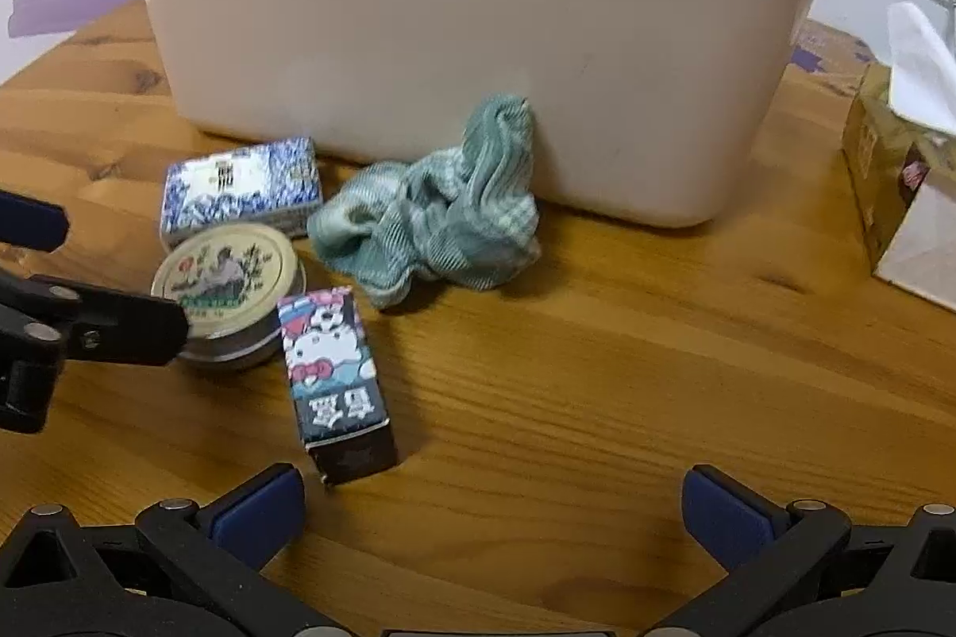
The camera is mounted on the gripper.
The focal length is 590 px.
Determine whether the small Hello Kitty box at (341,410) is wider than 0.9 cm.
yep
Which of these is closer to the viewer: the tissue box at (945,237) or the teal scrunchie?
the teal scrunchie
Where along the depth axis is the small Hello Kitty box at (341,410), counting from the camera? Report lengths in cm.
approximately 14.6 cm
